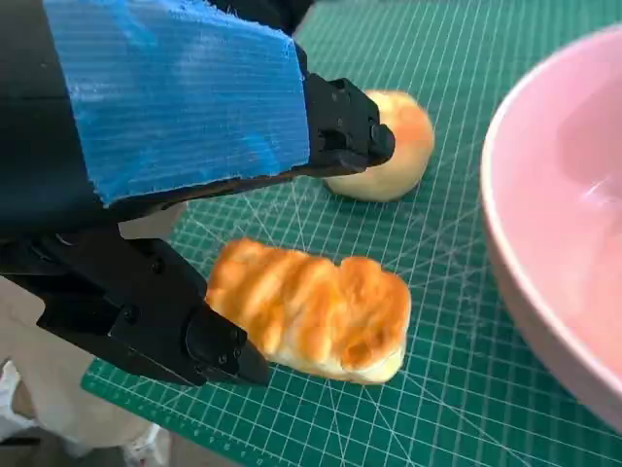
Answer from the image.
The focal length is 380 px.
does the camera sit more than 25 cm from the spot at [476, 435]
Options: No | Yes
No
does the camera sit more than 7 cm from the striped bread loaf at [311, 307]
Options: No | Yes
Yes
does the camera sit more than 10 cm from the spot at [509, 39]
Options: No | Yes
Yes
does the camera sit more than 10 cm from the spot at [254, 328]
Options: Yes | No
Yes
does the camera sit more than 70 cm from the spot at [333, 30]
Options: Yes | No
No
does the camera sit more than 30 cm from the spot at [608, 114]
Options: No | Yes
No
